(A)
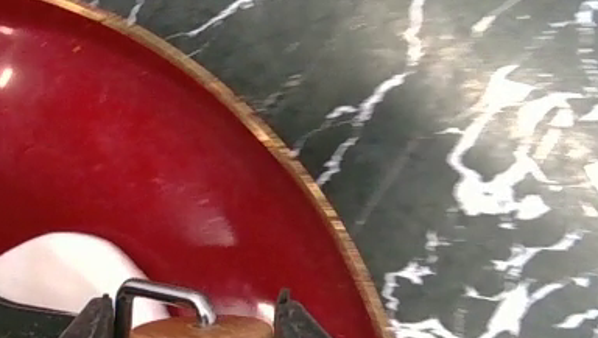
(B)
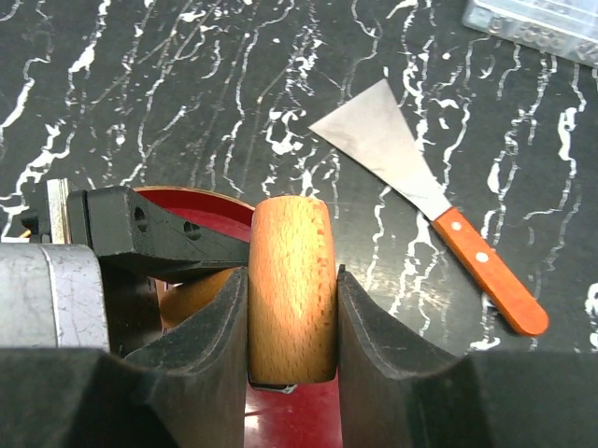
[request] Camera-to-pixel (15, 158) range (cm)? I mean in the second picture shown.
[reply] 33.2 centimetres
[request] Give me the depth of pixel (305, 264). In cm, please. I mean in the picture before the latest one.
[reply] 20.6 centimetres
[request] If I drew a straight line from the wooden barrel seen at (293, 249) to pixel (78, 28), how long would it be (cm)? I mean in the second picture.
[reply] 35.5 centimetres
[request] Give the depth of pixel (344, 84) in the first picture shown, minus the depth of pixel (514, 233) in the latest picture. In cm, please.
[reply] -12.7 centimetres
